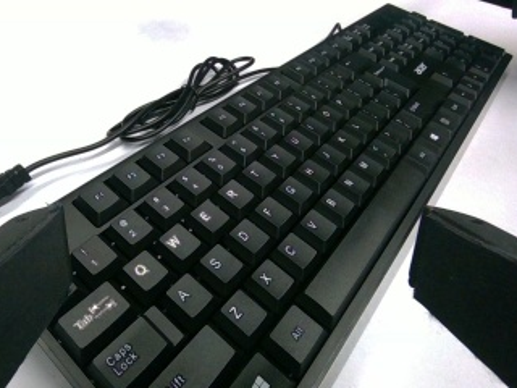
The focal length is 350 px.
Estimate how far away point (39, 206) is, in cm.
17.7
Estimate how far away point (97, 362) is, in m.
0.115
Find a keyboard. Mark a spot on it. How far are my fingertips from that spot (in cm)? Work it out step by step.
Where the fingertips would meet: at (238, 217), depth ≈ 11.4 cm
Keyboard: at (238, 230), depth ≈ 15.5 cm
Forward = object depth − fingertip depth = 15.5 − 11.4 = 4.1 cm
Right of the fingertips ≈ 0.4 cm
Down from the fingertips ≈ 0.9 cm
Straight-line distance = √(forward² + right² + down²) = √(4.1² + 0.4² + 0.9²) = 4.2 cm
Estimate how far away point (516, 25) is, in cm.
40.4
